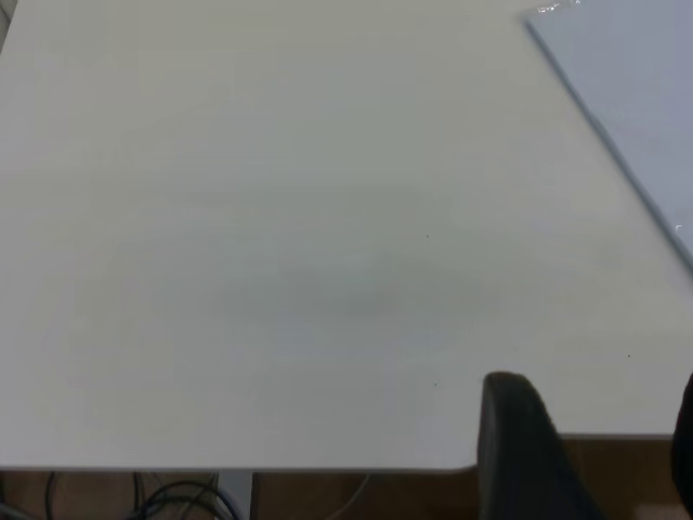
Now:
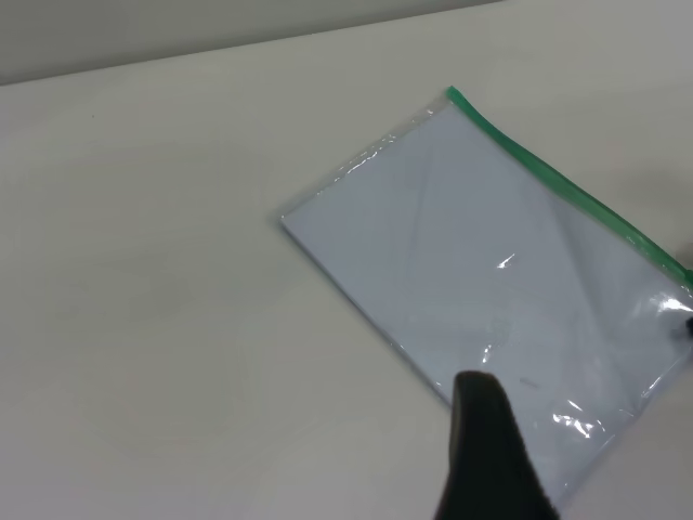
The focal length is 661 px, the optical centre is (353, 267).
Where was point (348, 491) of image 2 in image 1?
[521, 220]
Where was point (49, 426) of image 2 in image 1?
[302, 111]
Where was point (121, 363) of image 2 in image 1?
[364, 85]
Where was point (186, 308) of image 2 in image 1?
[423, 59]
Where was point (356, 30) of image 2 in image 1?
out of view
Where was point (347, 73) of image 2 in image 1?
out of view
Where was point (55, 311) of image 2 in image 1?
[325, 38]
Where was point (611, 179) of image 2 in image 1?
out of view
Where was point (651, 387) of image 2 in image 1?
out of view
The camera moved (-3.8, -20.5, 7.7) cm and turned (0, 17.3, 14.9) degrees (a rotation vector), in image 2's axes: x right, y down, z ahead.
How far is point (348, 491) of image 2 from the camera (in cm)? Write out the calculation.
Same point in image 1: (521, 220)
Lens distortion: small
With the camera's turn undone = (521, 220) rotated by (0, -17.3, -14.9) degrees = (303, 206)
Shift in y = 206 − 491 = -285 px
Pixels from centre = 206 − 267 = -61 px
Depth = (focal length × move down − pixels from centre × move ahead) ÷ shift = (661 × (-20.5) − (-61) × 7.7) ÷ (-285) = (-13550.5 − (-469.7)) ÷ (-285) = -13080.8 ÷ (-285) = 45.9 cm
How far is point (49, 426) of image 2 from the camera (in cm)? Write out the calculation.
Same point in image 1: (302, 111)
Lens distortion: small
With the camera's turn undone = (302, 111) rotated by (0, -17.3, -14.9) degrees = (49, 145)
Shift in y = 145 − 426 = -281 px
Pixels from centre = 145 − 267 = -122 px
Depth = (focal length × move down − pixels from centre × move ahead) ÷ shift = (661 × (-20.5) − (-122) × 7.7) ÷ (-281) = (-13550.5 − (-939.4)) ÷ (-281) = -12611.1 ÷ (-281) = 44.9 cm
